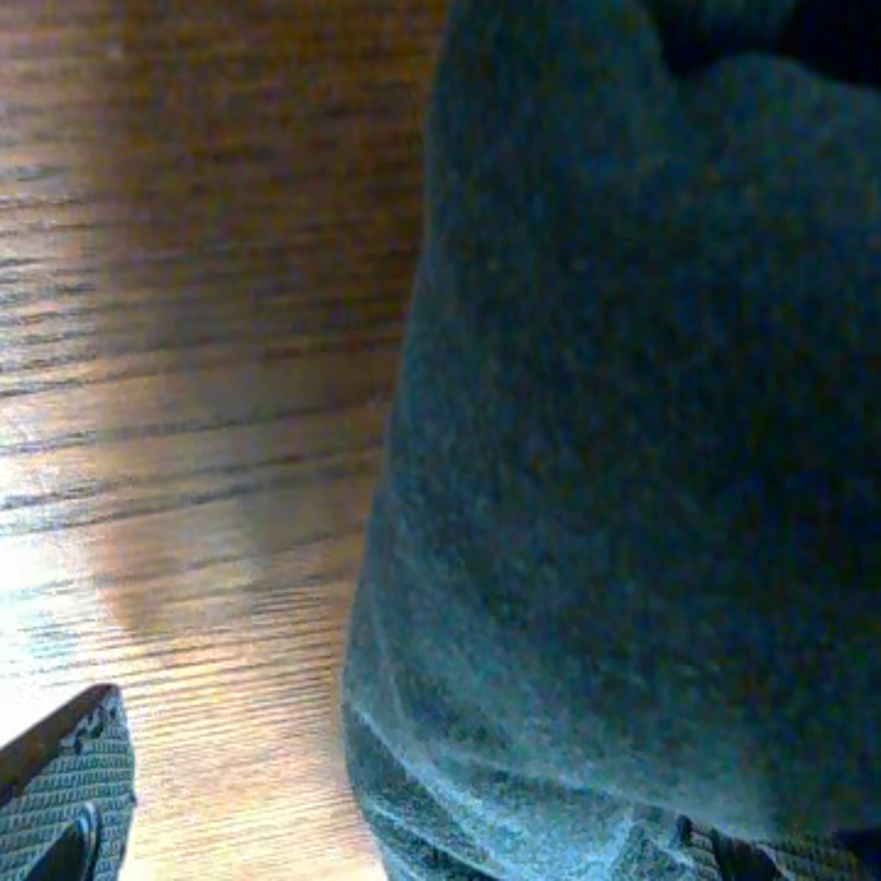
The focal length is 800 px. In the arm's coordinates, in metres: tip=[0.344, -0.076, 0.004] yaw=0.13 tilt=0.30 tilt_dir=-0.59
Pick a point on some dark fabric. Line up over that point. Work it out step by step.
Dark fabric: pixel (776, 578)
Going straight down, the gripper lands at: (404, 723)
Offset right in the picture ≈ 0.024 m
Offset up in the picture ≈ 0.041 m
Picture right, in the arm's axes = (cos(yaw), sin(yaw)) = (cos(0.13), sin(0.13)) = (0.992, 0.130)
Picture up, in the arm's axes = (-sin(yaw), cos(yaw)) = (-0.130, 0.992)
Move = offset right × picture right + offset up × picture up = 0.024 × (0.992, 0.130) + 0.041 × (-0.130, 0.992) = (0.018, 0.044) m
Target = tip + move = (0.344, -0.076) + (0.018, 0.044) = (0.362, -0.032) m
Length of the move = √(0.018² + 0.044²) = 0.048 m
Lined up before the move (within 0.02 m)? 0.048 ≥ 0.02, so no
